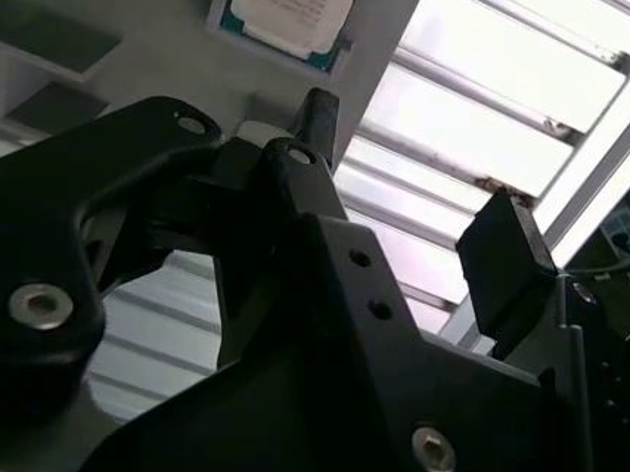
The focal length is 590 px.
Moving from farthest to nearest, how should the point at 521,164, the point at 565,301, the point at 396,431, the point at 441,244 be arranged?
1. the point at 441,244
2. the point at 521,164
3. the point at 565,301
4. the point at 396,431

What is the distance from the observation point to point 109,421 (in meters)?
0.067

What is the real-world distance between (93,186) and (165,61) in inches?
7.49

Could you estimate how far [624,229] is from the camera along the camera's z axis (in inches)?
46.65

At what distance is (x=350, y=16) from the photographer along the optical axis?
0.234m

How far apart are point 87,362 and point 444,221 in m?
0.250

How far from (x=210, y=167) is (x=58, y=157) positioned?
0.028 meters

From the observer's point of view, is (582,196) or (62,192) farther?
(582,196)

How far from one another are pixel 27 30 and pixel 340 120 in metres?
0.133

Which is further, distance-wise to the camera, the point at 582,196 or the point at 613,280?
the point at 613,280

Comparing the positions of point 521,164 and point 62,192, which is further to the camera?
point 521,164

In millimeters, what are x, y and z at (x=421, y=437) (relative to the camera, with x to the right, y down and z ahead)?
(11, 22, 63)

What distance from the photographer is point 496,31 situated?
0.236 meters

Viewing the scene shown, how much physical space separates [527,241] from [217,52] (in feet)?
0.566

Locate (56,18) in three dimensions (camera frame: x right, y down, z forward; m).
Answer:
(-0.110, -0.093, 0.253)

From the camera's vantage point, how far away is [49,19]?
0.831 feet

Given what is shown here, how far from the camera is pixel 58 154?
0.281 feet

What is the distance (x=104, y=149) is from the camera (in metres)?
0.091

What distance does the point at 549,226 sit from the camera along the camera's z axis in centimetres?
29.0

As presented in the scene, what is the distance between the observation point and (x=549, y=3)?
227 millimetres

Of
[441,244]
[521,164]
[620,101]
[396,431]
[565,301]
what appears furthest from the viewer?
[441,244]

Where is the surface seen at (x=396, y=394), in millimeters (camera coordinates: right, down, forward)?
(9, 18, 66)

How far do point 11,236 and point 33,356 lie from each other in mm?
17
